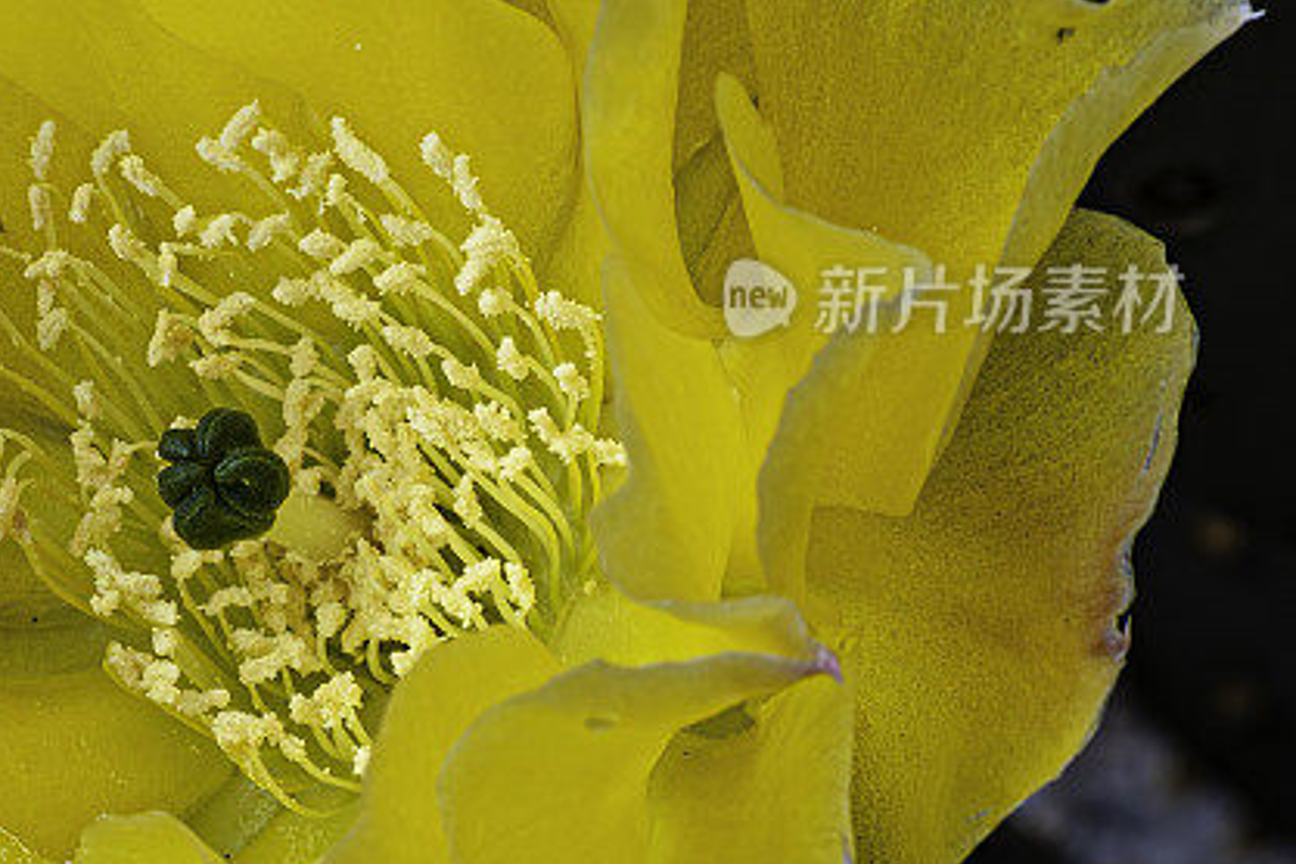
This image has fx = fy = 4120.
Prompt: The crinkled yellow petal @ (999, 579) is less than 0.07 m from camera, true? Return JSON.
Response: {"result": false}

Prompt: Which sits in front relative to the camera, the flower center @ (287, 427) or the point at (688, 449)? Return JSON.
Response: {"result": "point at (688, 449)"}

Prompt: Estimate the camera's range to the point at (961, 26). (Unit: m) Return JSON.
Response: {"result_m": 0.165}

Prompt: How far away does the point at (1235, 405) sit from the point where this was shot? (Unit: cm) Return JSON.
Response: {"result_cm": 22.9}

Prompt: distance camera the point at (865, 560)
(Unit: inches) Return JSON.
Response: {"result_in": 6.6}

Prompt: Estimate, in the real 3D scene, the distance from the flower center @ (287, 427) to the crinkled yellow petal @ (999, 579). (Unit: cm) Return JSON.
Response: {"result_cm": 4.4}

